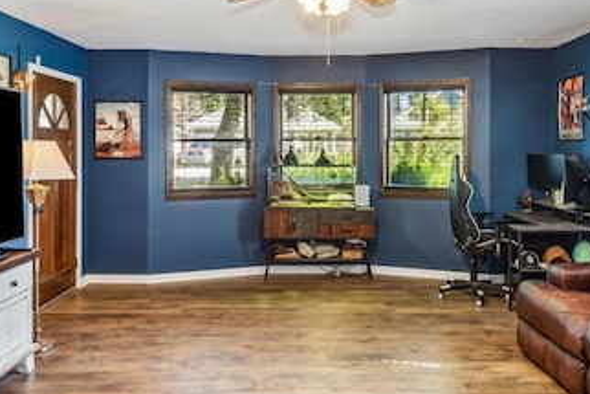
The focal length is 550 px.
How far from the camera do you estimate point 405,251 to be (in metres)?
5.96

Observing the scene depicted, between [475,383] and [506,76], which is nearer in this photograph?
[475,383]

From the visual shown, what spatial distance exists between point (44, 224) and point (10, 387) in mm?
1906

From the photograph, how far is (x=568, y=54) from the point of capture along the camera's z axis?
5177 mm

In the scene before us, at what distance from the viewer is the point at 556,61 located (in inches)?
214

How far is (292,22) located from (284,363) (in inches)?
103

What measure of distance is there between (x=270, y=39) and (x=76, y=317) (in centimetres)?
295

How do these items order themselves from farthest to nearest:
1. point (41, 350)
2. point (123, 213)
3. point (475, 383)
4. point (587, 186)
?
point (123, 213) > point (587, 186) > point (41, 350) > point (475, 383)

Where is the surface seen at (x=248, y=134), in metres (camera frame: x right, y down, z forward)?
(-0.51, -0.70, 5.99)

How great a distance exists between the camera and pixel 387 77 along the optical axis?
5842 millimetres

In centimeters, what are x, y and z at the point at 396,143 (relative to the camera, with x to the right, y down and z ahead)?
(111, -59, 593)

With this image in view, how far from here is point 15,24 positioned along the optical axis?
4.23 metres

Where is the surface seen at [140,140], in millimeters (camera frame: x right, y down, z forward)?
(-1596, -602, 5669)

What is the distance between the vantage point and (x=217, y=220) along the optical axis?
19.6 feet

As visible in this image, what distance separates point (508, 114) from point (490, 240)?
1416 mm

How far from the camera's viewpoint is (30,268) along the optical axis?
11.9 ft

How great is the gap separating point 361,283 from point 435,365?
2.15 meters

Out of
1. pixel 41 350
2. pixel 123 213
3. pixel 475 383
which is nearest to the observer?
pixel 475 383

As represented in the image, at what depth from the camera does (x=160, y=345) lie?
3976 mm

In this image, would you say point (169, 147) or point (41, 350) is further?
point (169, 147)

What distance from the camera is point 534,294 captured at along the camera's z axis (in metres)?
3.59

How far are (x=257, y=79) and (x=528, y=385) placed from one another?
399cm

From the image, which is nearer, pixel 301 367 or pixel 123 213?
pixel 301 367
